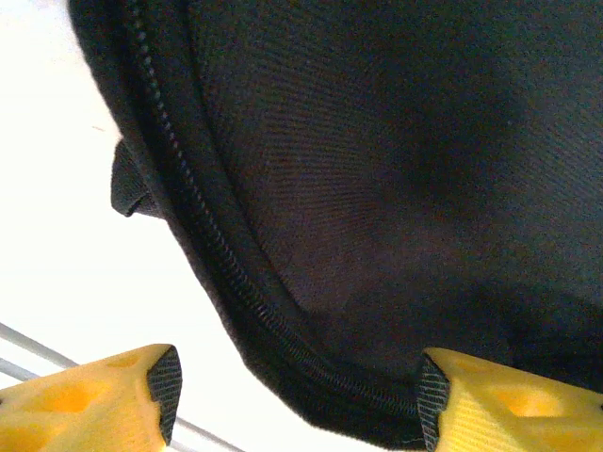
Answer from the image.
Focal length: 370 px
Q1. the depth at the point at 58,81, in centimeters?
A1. About 13.6 centimeters.

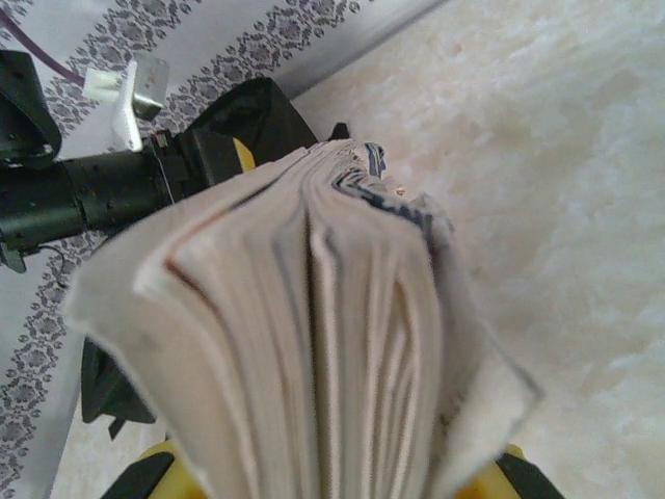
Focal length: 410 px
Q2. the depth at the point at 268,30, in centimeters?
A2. About 55.8 centimeters.

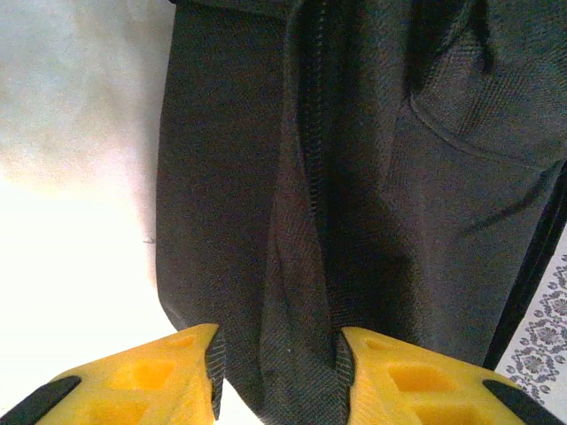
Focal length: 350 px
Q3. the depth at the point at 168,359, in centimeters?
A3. About 7.2 centimeters.

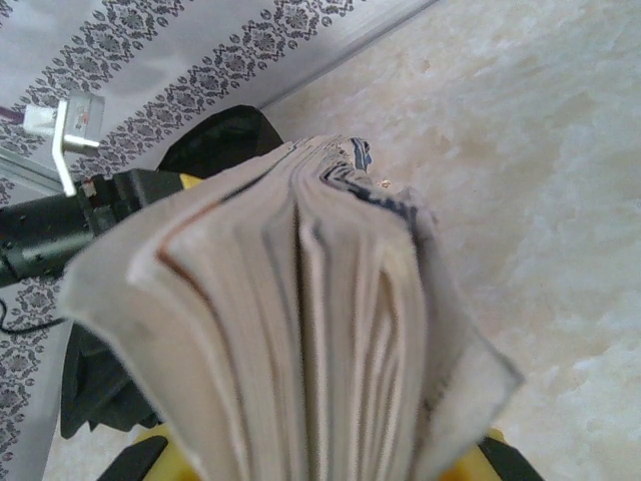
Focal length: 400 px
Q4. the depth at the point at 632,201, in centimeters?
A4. About 28.4 centimeters.

